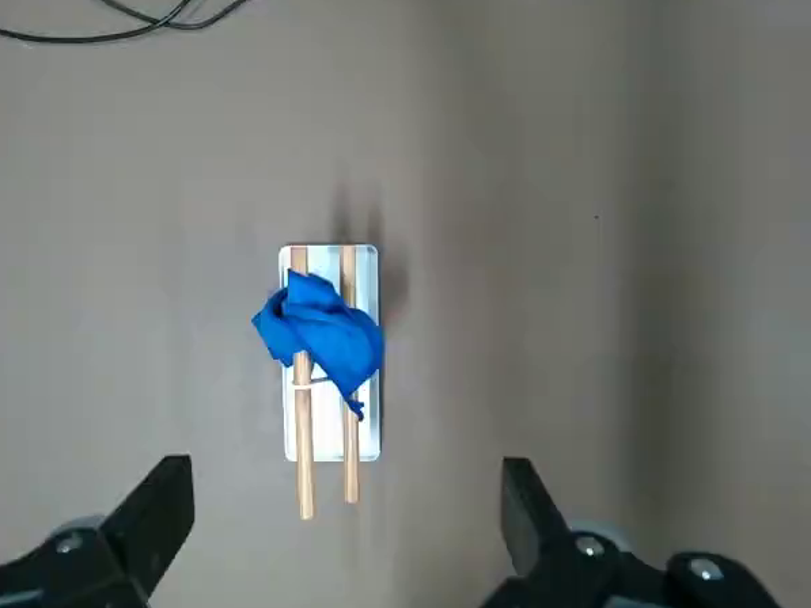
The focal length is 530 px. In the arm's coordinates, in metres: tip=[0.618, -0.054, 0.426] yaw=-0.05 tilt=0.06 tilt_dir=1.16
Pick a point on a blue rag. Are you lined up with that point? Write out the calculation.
Blue rag: at (304, 318)
Spot straight below the gripper: (367, 328)
Offset right in the image ~ -0.051 m
Offset up in the image ~ 0.012 m
Image right, in the arm's axes = (cos(yaw), sin(yaw)) = (cos(-0.05), sin(-0.05)) = (0.999, -0.050)
Image up, in the arm's axes = (-sin(yaw), cos(yaw)) = (0.050, 0.999)
Move = offset right * image right + offset up * image up = -0.051 * (0.999, -0.050) + 0.012 * (0.050, 0.999) = (-0.050, 0.015) m
New position = tip + move = (0.618, -0.054) + (-0.050, 0.015) = (0.568, -0.039) m
Distance to move = sqrt((-0.050)**2 + 0.015**2) = 0.052 m
Lined up (within 0.02 m)? 0.052 >= 0.02, so no
